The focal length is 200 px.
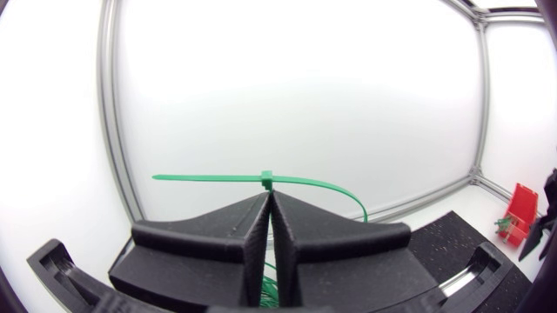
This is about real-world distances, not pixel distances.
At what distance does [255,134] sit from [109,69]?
377mm

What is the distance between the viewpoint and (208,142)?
422 mm

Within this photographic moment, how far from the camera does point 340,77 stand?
0.411 metres

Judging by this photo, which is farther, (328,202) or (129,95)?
(328,202)

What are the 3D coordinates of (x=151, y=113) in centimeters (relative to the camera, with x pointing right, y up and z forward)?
(-27.0, 6.5, 38.9)

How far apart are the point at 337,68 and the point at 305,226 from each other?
1.394ft

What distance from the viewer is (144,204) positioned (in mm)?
442

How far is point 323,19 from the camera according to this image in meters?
0.370

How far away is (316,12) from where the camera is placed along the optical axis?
1.195 feet

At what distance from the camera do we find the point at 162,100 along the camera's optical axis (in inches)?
15.16

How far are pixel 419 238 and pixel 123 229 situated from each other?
78.8 cm

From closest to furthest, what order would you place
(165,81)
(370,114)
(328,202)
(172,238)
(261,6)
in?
1. (172,238)
2. (261,6)
3. (165,81)
4. (370,114)
5. (328,202)

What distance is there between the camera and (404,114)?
0.453 m

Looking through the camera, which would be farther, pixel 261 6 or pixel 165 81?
pixel 165 81

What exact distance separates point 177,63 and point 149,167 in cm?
25.7

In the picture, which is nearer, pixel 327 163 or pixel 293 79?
pixel 293 79

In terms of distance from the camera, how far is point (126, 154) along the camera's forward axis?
0.396m

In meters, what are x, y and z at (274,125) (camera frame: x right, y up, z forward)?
(0.009, 0.035, 0.427)

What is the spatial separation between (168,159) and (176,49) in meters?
0.253

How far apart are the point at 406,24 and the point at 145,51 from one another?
67.7cm

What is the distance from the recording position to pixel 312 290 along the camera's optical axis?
31 millimetres

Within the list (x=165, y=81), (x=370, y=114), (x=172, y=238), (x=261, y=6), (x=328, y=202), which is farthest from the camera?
(x=328, y=202)

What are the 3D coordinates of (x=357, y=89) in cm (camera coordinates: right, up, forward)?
(20.4, 12.2, 42.2)
